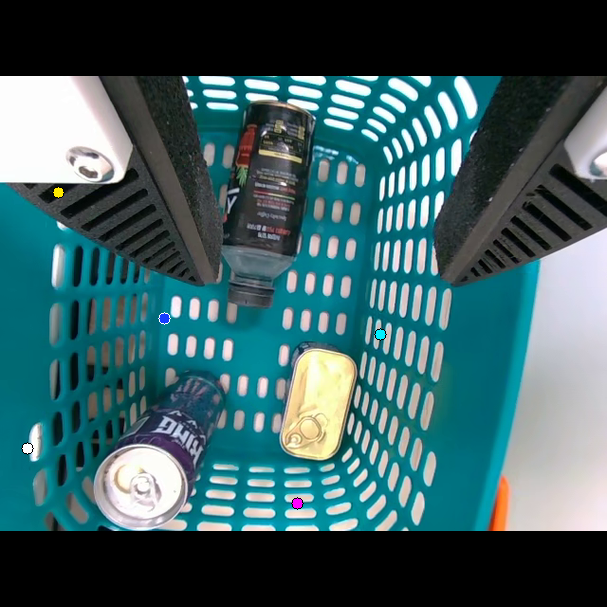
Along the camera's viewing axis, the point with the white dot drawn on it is 20 centimeters out.
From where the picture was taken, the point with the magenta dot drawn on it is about 32 centimeters away.
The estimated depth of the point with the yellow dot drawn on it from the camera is 8 centimeters.
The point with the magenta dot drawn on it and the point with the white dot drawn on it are 21 centimeters apart.
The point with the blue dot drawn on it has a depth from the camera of 36 centimeters.
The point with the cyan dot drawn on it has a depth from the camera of 32 centimeters.
